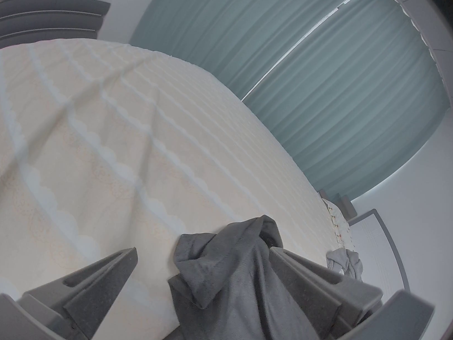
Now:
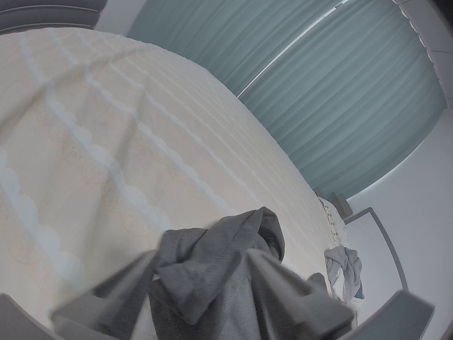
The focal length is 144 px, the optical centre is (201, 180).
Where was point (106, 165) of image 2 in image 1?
[131, 182]
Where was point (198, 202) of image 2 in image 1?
[208, 210]
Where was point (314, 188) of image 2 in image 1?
[319, 189]
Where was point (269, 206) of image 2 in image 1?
[270, 213]
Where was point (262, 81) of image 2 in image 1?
[266, 84]
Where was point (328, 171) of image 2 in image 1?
[332, 172]
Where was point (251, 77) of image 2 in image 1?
[255, 79]
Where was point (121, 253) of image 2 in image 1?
[148, 255]
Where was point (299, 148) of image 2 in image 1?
[303, 150]
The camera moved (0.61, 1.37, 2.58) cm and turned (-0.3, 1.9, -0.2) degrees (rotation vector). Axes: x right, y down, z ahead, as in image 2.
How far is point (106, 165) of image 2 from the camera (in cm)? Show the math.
Same point in image 1: (131, 182)
Lens distortion: too large to triangulate
Depth by eye ≈ 11.3 cm
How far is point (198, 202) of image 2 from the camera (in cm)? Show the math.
Same point in image 1: (208, 210)
Lens distortion: small
Without the rotation = (208, 210) rotated by (0.3, -1.9, 0.2) degrees = (203, 209)
Parallax in y = 209 - 202 = 7 px, too small to triangulate
Depth by eye ≈ 16.4 cm
